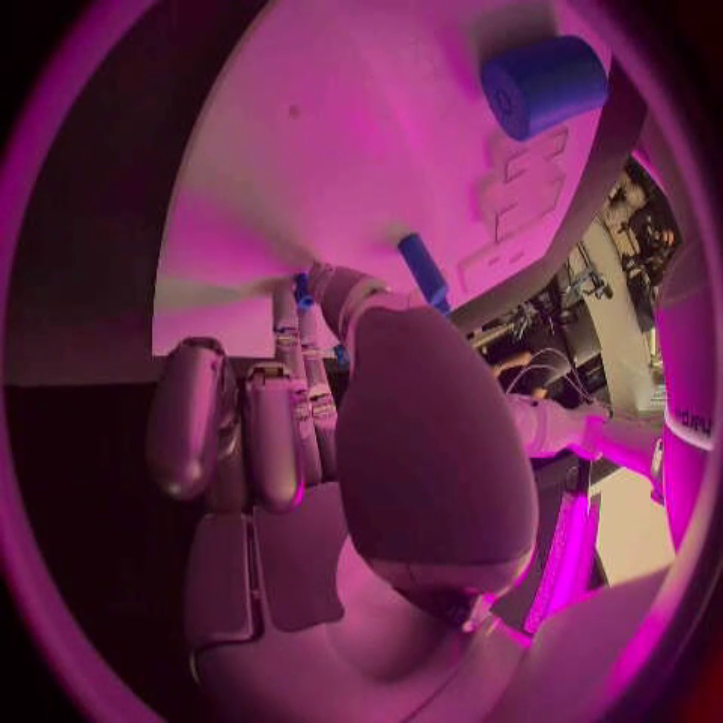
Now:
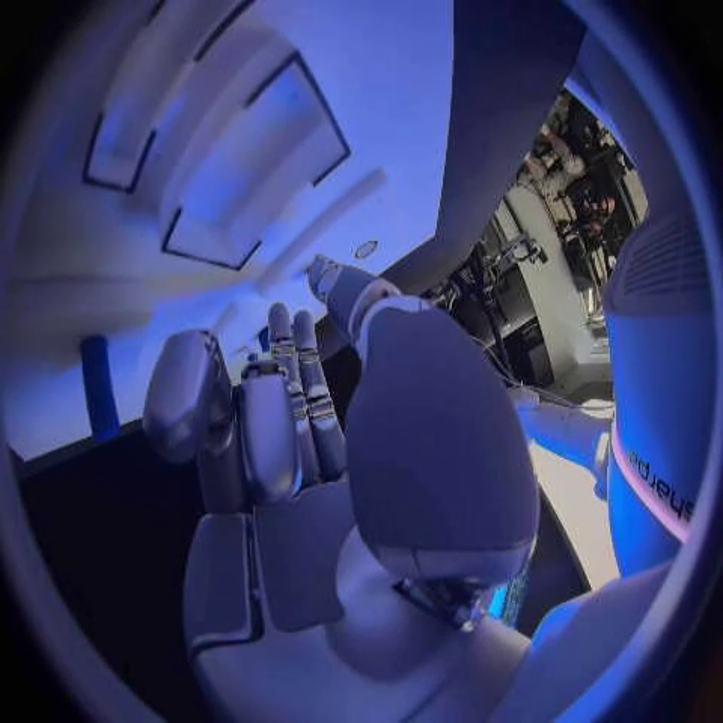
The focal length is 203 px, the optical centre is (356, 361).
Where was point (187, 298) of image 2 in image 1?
[440, 249]
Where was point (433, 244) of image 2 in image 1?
[534, 266]
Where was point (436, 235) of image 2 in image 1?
[542, 257]
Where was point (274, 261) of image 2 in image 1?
[480, 248]
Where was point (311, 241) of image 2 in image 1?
[503, 243]
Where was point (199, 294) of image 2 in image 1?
[445, 250]
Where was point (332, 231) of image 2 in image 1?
[513, 240]
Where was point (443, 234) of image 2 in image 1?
[544, 258]
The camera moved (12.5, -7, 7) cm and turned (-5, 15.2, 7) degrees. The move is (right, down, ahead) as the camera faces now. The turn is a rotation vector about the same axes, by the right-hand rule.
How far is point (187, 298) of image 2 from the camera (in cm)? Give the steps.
Same point in image 1: (440, 249)
Lens distortion: too large to triangulate
Depth ≈ 9.8 cm
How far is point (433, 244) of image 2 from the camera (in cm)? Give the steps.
Same point in image 1: (534, 266)
Lens distortion: too large to triangulate
Depth ≈ 27.8 cm
